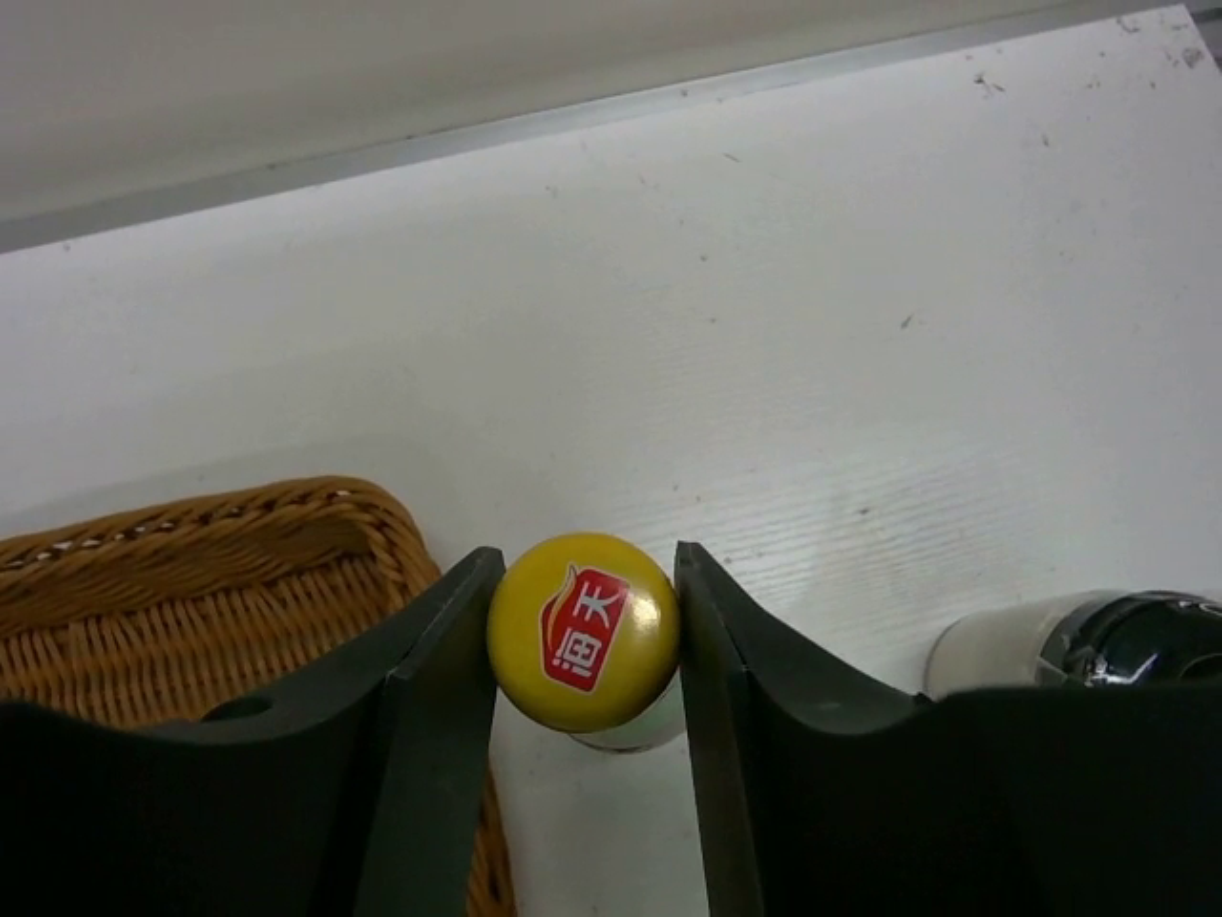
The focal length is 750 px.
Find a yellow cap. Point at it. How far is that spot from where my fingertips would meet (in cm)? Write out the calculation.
Where the fingertips would meet: pixel (589, 562), depth ≈ 14.9 cm
Yellow cap: pixel (583, 635), depth ≈ 11.9 cm
Ahead = object depth − fingertip depth = 11.9 − 14.9 = -3.0 cm
Right of the fingertips ≈ 0.0 cm
Down from the fingertips ≈ 0.8 cm
Total distance = √(ahead² + right² + down²) = √((-3.0)² + 0.0² + 0.8²) = 3.1 cm
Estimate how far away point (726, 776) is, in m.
0.077
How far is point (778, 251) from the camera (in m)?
0.353
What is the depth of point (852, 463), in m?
0.322
